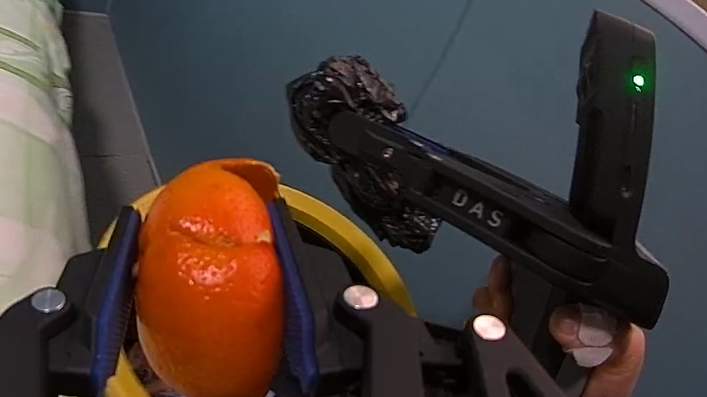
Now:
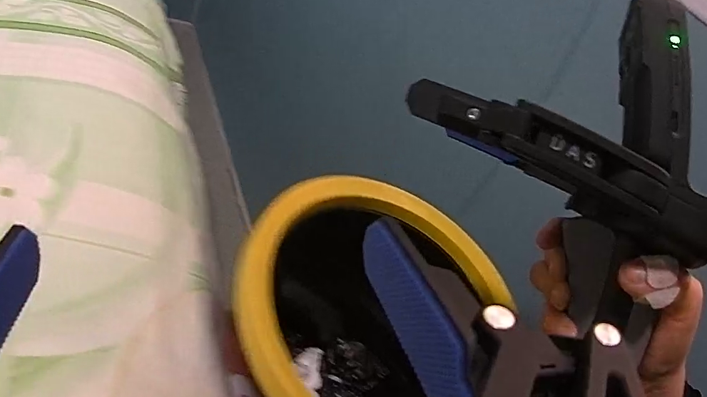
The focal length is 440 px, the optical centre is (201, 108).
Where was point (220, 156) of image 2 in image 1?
[139, 148]
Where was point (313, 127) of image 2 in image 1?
[217, 113]
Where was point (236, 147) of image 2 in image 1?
[154, 137]
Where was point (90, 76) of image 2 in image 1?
out of view
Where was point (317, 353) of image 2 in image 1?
hidden
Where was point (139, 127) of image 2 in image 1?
[4, 145]
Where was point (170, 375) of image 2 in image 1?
hidden
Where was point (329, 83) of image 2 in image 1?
[229, 67]
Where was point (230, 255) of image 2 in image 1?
hidden
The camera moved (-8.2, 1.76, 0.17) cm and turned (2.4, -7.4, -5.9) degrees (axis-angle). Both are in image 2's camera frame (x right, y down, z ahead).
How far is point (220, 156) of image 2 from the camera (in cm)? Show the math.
Same point in image 1: (139, 148)
Lens distortion: small
With the camera's turn undone = (139, 148) rotated by (-2.4, 7.4, 5.9) degrees = (191, 162)
Disparity in x = 191 − 220 = -29 px
Pixels from centre = 191 − 201 = -10 px
Depth = (focal length × move right − pixels from centre × move ahead) ÷ disparity = (440 × (-8.2) − (-10) × 0.17) ÷ (-29) = (-3608 − (-1.7)) ÷ (-29) = -3606.3 ÷ (-29) = 124.4 cm
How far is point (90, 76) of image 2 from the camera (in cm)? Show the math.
Same point in image 1: out of view, so can't triangulate
Estimated depth ≈ 42.9 cm
